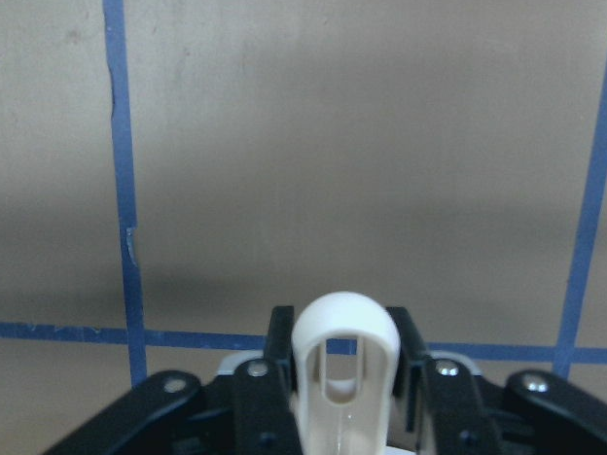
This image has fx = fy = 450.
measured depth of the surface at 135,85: 22.9 centimetres
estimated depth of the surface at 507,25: 21.4 centimetres
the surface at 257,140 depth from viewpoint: 23.0 centimetres
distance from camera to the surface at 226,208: 23.8 centimetres
